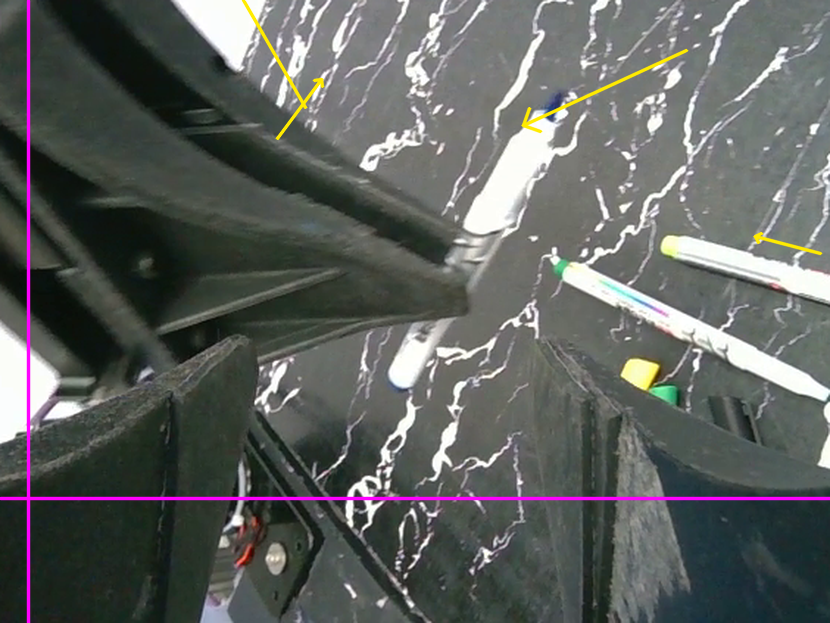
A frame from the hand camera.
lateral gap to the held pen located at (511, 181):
Right by 3 centimetres.
